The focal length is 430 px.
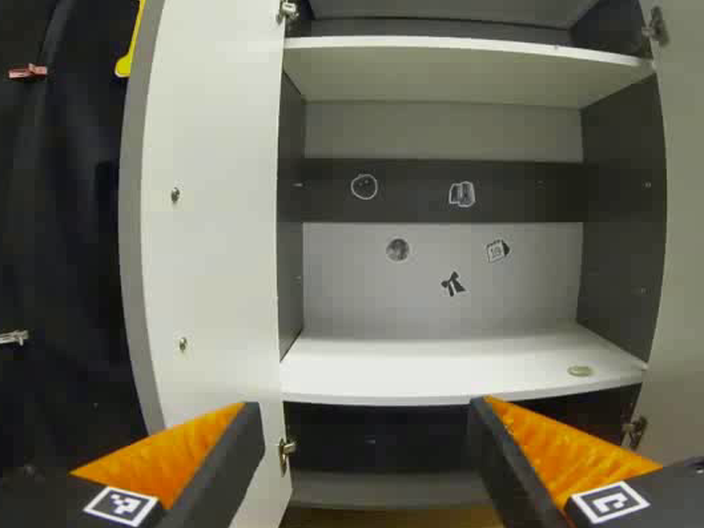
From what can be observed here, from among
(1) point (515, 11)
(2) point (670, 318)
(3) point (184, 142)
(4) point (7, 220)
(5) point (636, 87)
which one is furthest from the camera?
(4) point (7, 220)

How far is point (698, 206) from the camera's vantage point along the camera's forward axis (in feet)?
1.139

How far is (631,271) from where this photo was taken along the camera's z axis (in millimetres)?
511

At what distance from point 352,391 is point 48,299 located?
85.8cm

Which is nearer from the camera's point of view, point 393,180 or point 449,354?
point 449,354

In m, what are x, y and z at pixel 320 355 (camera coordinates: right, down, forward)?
(-0.046, 0.150, 0.595)

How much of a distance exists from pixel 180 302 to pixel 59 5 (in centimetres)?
120.5

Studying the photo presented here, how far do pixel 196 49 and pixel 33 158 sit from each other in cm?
91.2

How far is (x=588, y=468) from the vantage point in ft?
0.293

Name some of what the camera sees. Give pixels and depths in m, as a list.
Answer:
- shoe cabinet [445,361]: 0.567 m

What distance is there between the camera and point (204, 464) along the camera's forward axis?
0.107 m

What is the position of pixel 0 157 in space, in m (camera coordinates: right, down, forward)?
(-0.838, -0.241, 0.721)

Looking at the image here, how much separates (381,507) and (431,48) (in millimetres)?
658

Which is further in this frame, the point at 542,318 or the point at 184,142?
the point at 542,318

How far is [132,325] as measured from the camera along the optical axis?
0.661 feet

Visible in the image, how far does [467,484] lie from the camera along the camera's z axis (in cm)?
50.5

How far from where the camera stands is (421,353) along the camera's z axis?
1.965 feet

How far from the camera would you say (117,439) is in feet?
3.219
